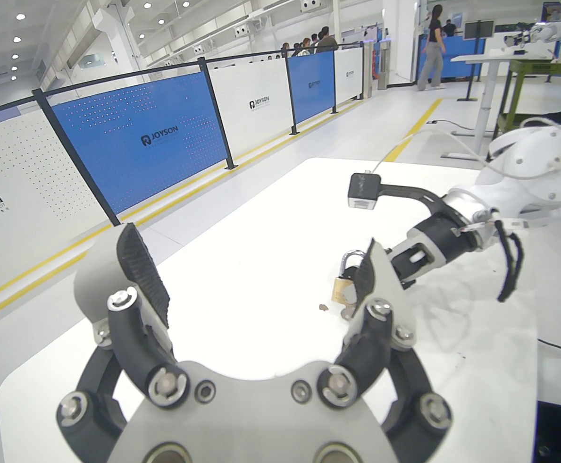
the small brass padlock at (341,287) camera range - 0.308 meters
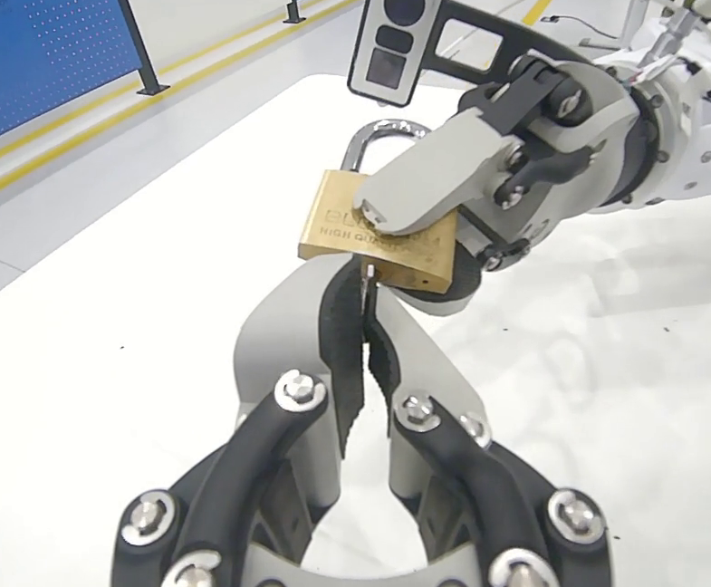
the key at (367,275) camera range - 0.126 meters
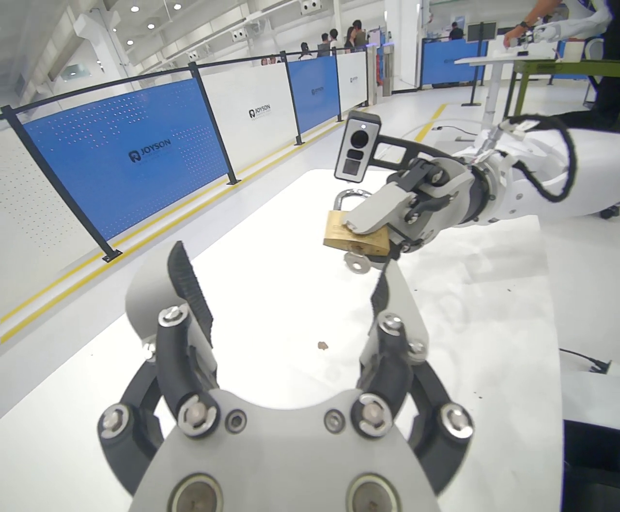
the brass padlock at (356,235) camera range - 0.159 meters
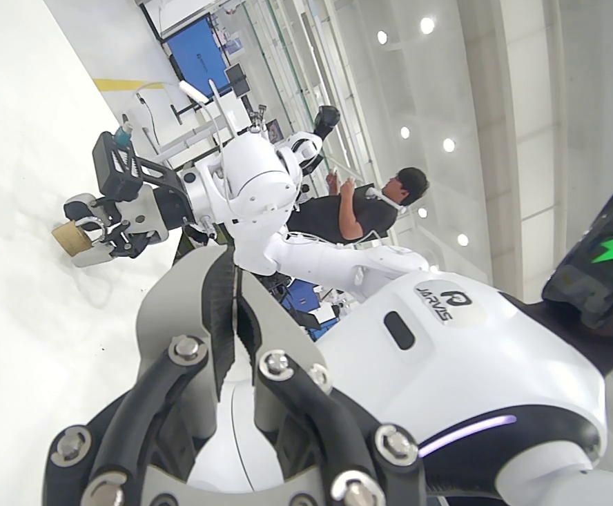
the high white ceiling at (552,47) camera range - 3.499 meters
